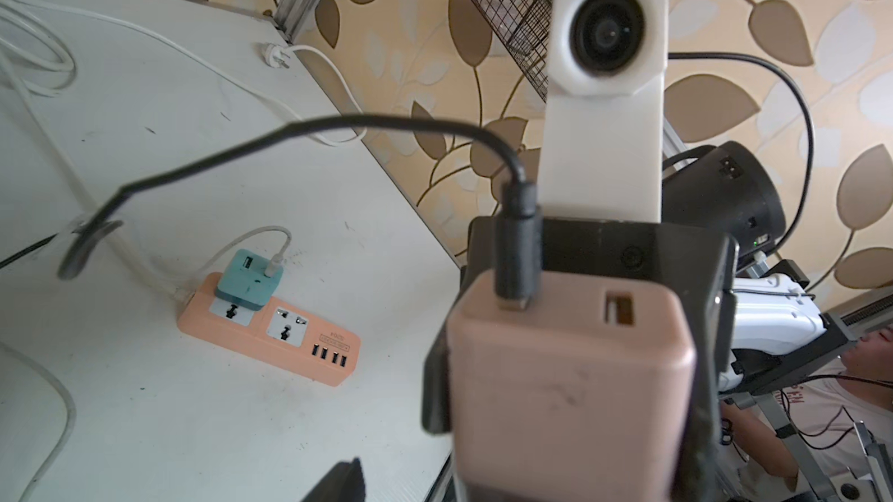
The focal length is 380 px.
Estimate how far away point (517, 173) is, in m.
0.071
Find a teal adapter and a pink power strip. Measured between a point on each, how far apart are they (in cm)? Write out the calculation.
Teal adapter: at (251, 282), depth ≈ 33.3 cm
Pink power strip: at (270, 335), depth ≈ 36.1 cm
Difference across the image ≈ 4.9 cm
Depth difference = 36.1 - 33.3 = 2.8 cm
Distance = √(difference across the image² + depth difference²) = √(4.9² + 2.8²) = 5.6 cm
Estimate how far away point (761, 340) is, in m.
0.331
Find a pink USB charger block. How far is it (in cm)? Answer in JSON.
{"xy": [567, 399], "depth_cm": 6.5}
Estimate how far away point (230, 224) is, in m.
0.421
